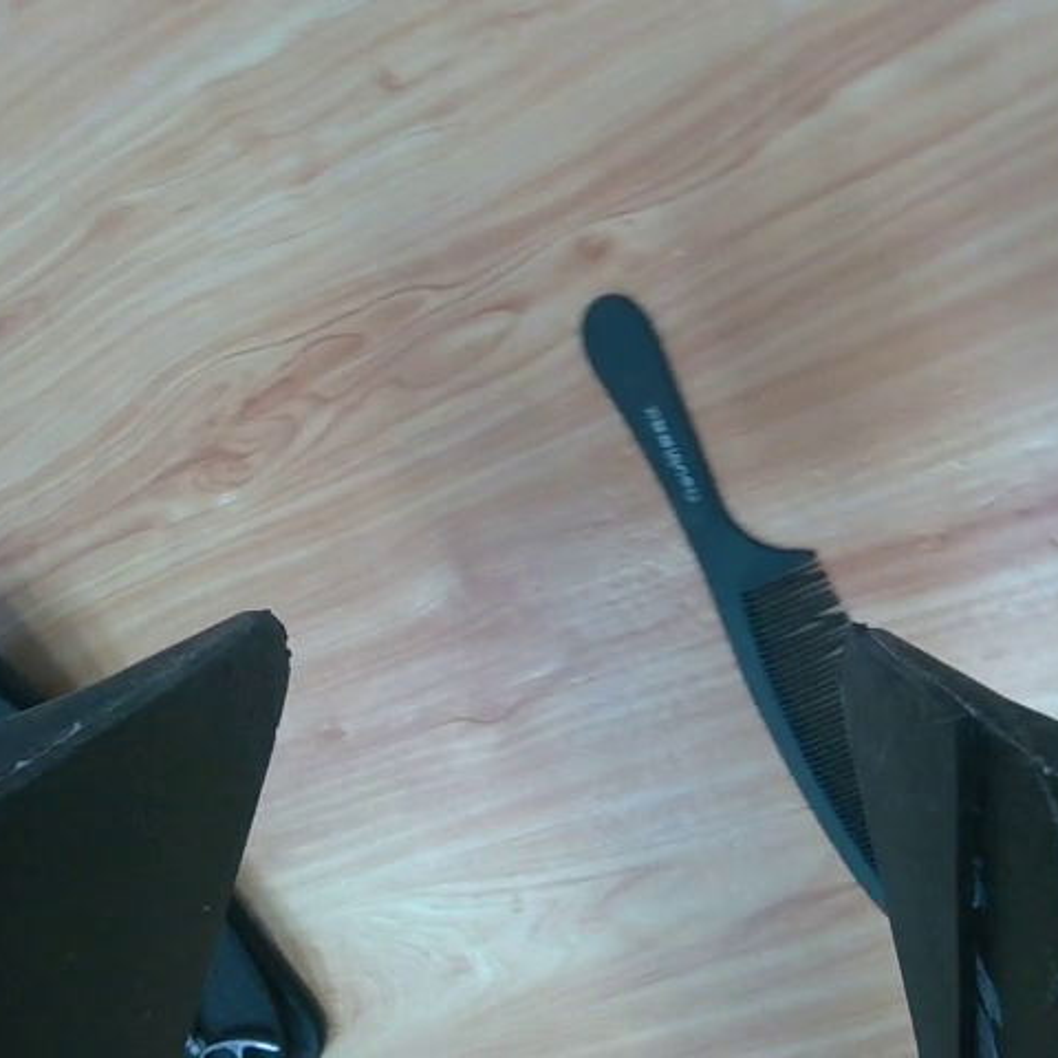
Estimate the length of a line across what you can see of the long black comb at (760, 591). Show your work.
True span ≈ 3.2 cm
Edge pixels: (719, 612), (818, 564)
Apparent span = √((818 − 719)² + (612 − 564)²) = 110 px
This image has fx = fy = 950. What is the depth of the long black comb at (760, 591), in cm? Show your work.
Distance = focal length × true span / apparent span = 950 × 3.2 / 110 = 27.6 cm
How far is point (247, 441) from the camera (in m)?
0.317
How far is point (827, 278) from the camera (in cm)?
25.7
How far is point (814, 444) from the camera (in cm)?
26.4
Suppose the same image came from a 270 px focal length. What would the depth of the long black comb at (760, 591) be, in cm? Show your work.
Distance = focal length × true span / apparent span = 270 × 3.2 / 110 = 7.9 cm
